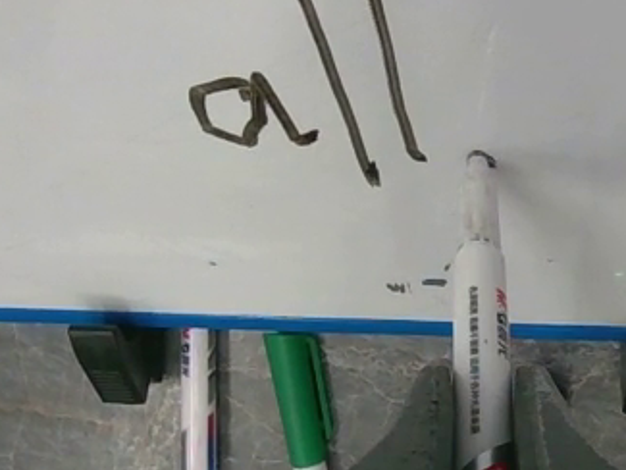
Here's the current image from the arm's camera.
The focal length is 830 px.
- Depth to the surface at (255, 0), please.
- around 16.2 cm
- Checking: how far is the surface at (507, 133) from the surface at (76, 143)?
- around 9.6 cm
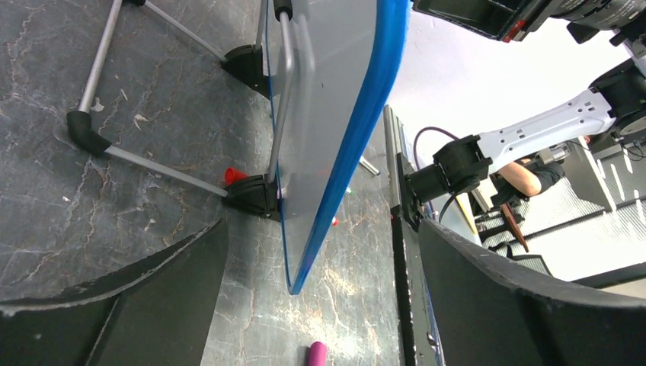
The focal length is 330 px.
- Depth to the surface at (472, 313), please.
- around 9.4 cm
- Checking: how far is the surface at (333, 330) from the surface at (586, 220)?
- around 342.2 cm
